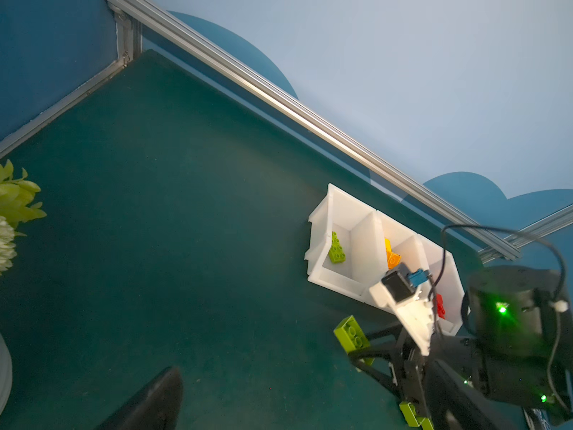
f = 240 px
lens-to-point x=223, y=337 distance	0.305 m
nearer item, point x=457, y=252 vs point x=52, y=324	point x=52, y=324
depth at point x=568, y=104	0.507 m
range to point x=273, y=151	0.555 m
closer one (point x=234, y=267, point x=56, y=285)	point x=56, y=285
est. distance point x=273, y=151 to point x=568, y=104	0.648 m
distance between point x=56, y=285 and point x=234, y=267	0.192 m
